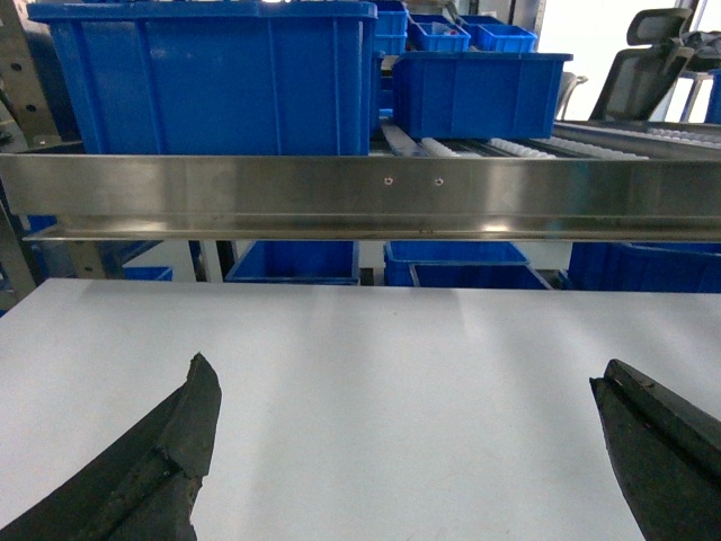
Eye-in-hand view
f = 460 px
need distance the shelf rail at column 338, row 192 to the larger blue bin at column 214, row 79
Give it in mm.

~175 mm

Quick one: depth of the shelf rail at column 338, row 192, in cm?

~51.7 cm

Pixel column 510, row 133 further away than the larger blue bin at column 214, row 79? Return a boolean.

True

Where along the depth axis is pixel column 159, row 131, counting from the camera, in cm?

~50.4 cm

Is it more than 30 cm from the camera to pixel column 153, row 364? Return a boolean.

True

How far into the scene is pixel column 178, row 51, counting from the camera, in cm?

~46.7 cm

